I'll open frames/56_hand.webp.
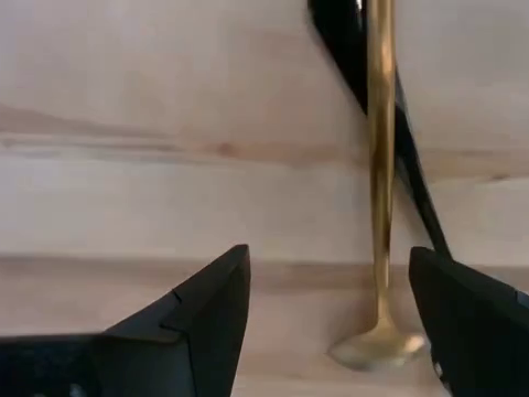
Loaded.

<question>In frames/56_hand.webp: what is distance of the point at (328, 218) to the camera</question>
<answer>4.7 inches</answer>
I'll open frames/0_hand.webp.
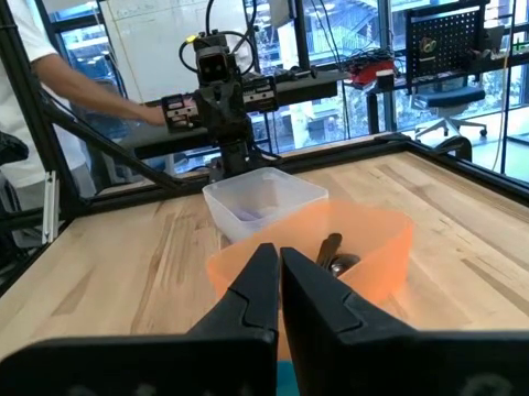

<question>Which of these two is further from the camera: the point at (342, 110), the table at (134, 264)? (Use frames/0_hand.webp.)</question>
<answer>the point at (342, 110)</answer>
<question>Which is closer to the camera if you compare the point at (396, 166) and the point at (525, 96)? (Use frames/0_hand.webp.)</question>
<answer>the point at (396, 166)</answer>
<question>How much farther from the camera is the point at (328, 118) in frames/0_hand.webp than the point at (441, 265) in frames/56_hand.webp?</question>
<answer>122.3 inches</answer>
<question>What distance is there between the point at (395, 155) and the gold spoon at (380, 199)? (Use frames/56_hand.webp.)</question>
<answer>0.6 inches</answer>
